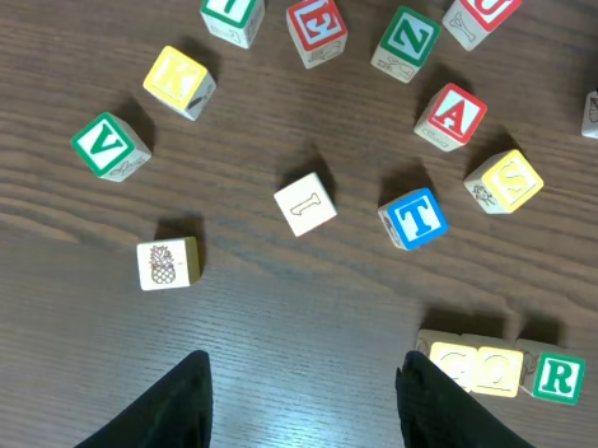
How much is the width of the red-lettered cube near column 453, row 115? 0.032 m
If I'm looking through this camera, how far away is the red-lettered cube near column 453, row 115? 0.256 m
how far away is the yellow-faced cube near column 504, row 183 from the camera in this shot 0.257 m
